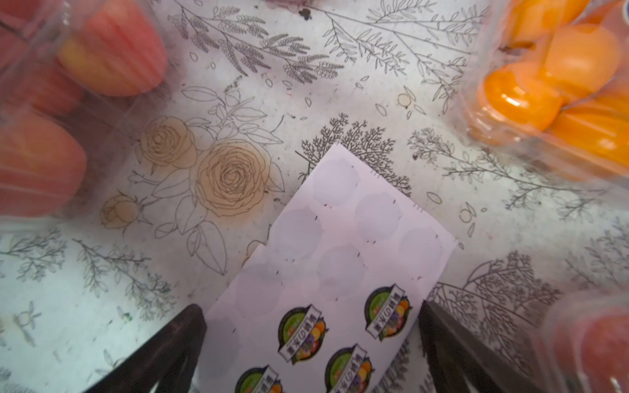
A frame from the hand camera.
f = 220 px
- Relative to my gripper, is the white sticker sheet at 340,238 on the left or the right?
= right
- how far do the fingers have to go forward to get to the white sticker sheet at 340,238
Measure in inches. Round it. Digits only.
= 1
